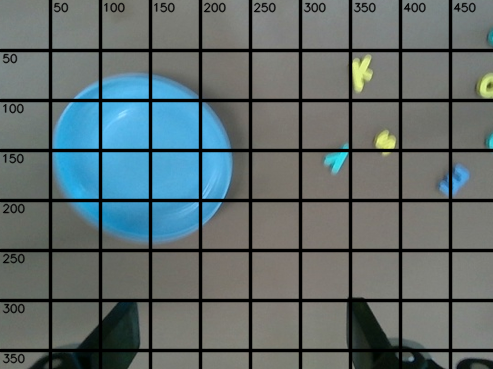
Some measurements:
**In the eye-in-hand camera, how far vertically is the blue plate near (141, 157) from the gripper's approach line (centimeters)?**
Shift 5.7 cm up to line up.

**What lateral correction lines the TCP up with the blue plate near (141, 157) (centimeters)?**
I'd say 13.8 cm left.

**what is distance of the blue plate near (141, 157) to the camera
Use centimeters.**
Around 41.6 cm.

